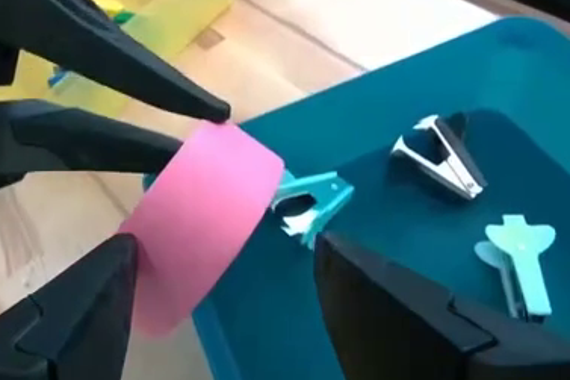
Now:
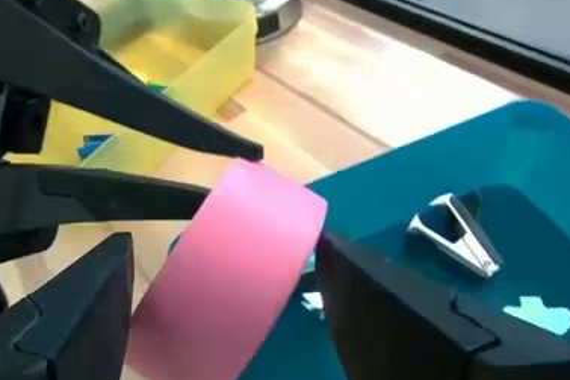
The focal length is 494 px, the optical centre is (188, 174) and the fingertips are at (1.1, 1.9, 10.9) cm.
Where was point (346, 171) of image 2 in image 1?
[323, 94]
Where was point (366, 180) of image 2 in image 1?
[345, 103]
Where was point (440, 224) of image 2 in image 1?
[425, 148]
